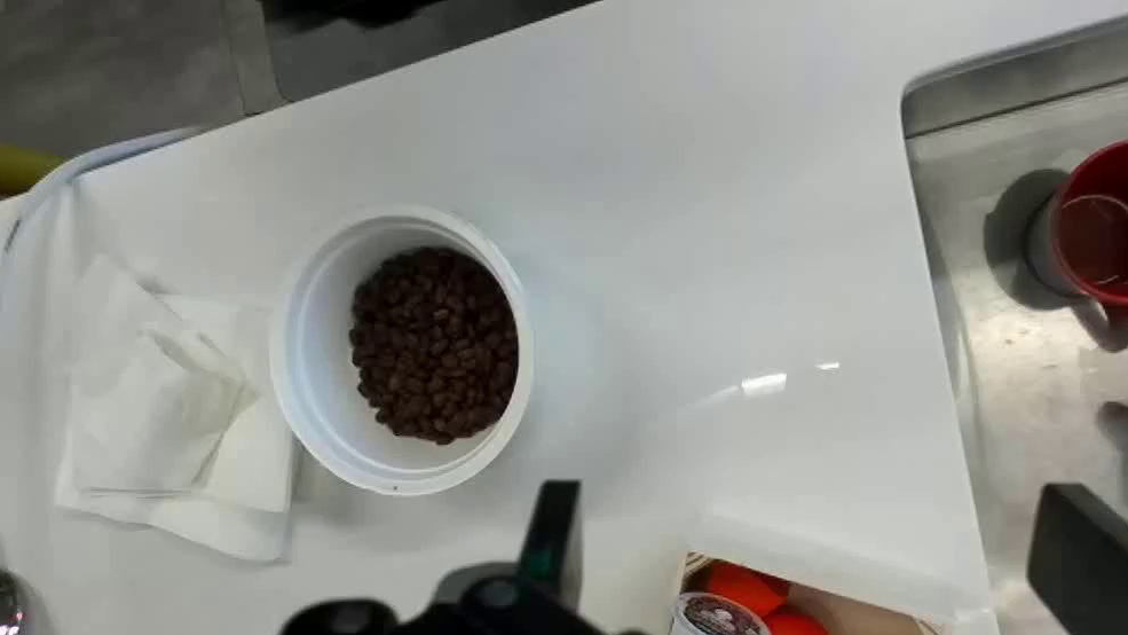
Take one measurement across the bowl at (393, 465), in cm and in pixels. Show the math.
Actual size ≈ 15.1 cm
Edge pixels: (401, 205), (401, 495)
Size in pixels = 495 − 205 = 290 px
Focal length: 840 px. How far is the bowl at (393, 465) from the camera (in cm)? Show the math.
Distance from the camera = focal length × actual size / size in pixels = 840 × 15.1 / 290 = 43.7 cm
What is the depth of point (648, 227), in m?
0.461
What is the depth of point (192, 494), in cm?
54.6
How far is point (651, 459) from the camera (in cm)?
47.4
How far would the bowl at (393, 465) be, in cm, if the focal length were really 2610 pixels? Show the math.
Distance from the camera = focal length × actual size / size in pixels = 2610 × 15.1 / 290 = 135.9 cm
